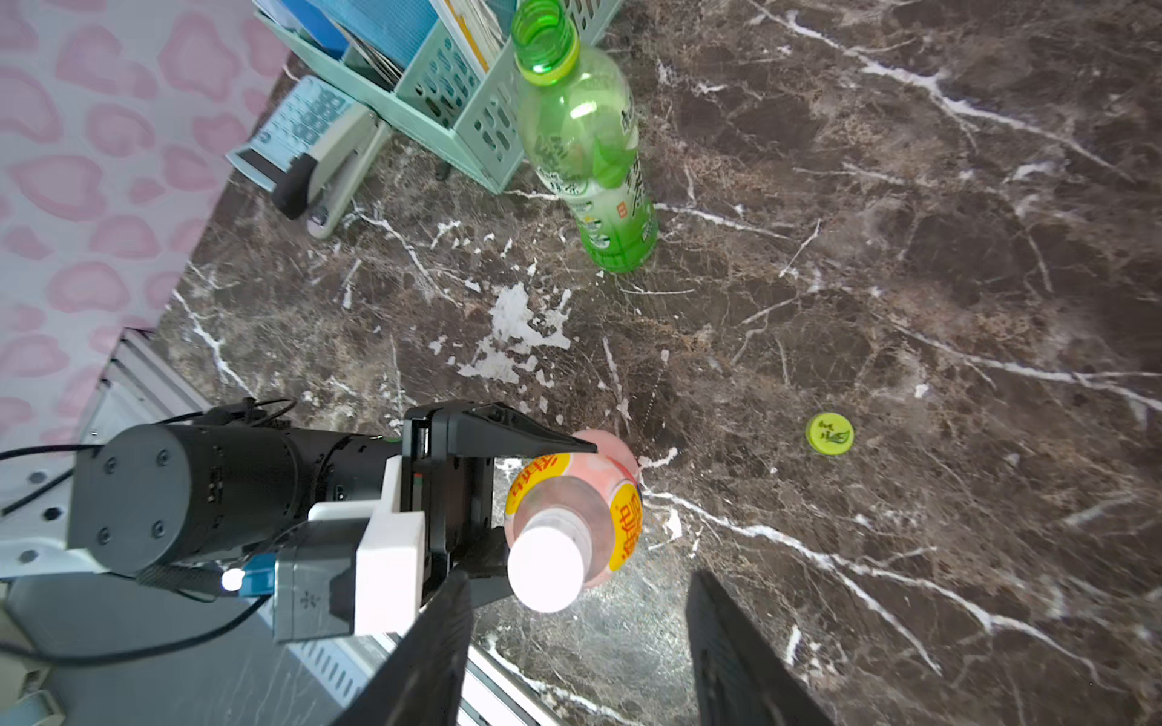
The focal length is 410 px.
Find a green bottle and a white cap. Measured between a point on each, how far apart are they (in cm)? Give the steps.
Green bottle: pixel (575, 119), depth ≈ 20.8 cm
White cap: pixel (551, 555), depth ≈ 15.1 cm
Difference in the image plane ≈ 18.4 cm
Depth difference = 20.8 − 15.1 = 5.7 cm
Total distance = √(difference in the image plane² + depth difference²) = √(18.4² + 5.7²) = 19.3 cm
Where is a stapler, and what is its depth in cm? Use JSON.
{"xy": [308, 157], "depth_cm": 44.6}
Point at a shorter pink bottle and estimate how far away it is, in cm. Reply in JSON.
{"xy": [575, 500], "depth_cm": 18.5}
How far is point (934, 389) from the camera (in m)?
0.30
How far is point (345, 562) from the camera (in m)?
0.14
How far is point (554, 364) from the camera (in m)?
0.39
